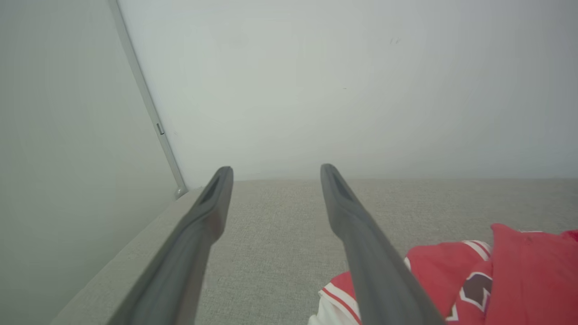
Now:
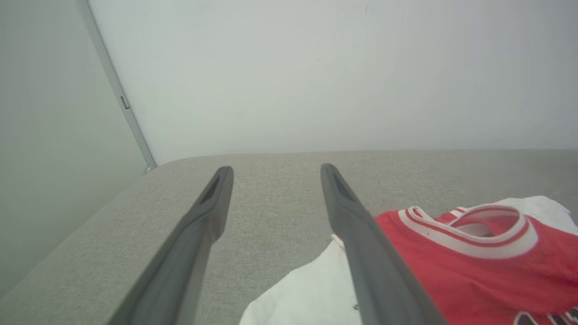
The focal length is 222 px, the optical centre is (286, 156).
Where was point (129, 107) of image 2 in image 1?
[163, 133]
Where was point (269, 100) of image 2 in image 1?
[295, 126]
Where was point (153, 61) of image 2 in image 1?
[187, 90]
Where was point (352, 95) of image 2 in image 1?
[378, 121]
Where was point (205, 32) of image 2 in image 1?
[235, 64]
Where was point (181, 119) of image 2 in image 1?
[211, 143]
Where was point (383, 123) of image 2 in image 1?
[411, 148]
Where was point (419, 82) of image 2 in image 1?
[448, 108]
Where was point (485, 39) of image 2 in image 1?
[517, 63]
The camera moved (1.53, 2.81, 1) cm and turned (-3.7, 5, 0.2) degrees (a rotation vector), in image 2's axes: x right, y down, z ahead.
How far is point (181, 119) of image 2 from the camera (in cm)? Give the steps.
Same point in image 1: (211, 143)
Lens distortion: small
With the camera's turn undone = (211, 143) rotated by (3.7, -5, -0.2) degrees = (188, 128)
Parallax in y = 128 − 119 = 9 px, too small to triangulate
Estimated depth ≈ 64.7 cm
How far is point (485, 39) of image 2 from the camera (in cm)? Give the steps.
Same point in image 1: (517, 63)
Lens distortion: too large to triangulate
Estimated depth ≈ 44.7 cm
